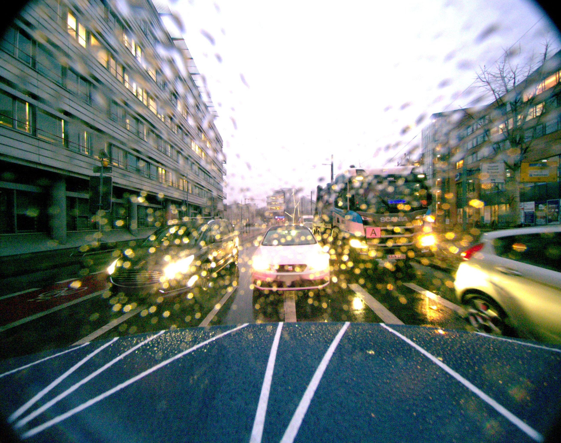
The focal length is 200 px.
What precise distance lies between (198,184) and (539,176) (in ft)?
135

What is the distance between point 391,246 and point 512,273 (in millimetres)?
3019

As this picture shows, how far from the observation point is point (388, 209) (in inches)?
221

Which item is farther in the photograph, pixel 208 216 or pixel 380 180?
pixel 208 216

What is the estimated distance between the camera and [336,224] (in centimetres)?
675

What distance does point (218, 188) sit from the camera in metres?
44.9

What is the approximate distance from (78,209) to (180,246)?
497 inches

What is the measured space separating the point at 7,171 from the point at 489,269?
17437 millimetres

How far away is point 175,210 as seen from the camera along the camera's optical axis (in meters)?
25.8

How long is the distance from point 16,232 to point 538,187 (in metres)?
41.7

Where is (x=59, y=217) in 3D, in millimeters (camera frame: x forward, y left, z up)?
(10943, 12318, 323)

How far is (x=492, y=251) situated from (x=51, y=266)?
13.8m

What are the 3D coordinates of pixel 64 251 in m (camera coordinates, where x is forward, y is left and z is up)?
(11.02, 12.17, -1.56)

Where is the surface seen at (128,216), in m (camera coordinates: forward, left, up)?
(17.07, 13.29, 0.59)

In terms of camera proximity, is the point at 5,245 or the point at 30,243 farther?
the point at 30,243

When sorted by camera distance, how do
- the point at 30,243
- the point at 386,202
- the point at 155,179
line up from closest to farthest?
the point at 386,202 < the point at 30,243 < the point at 155,179

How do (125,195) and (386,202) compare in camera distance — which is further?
(125,195)

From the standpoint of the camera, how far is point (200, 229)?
17.9ft

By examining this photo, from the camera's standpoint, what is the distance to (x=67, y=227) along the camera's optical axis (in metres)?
11.9

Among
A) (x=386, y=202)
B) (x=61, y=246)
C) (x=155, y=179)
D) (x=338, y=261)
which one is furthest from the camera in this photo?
(x=155, y=179)

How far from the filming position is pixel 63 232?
437 inches

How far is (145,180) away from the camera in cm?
1772

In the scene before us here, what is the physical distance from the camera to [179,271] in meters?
3.87
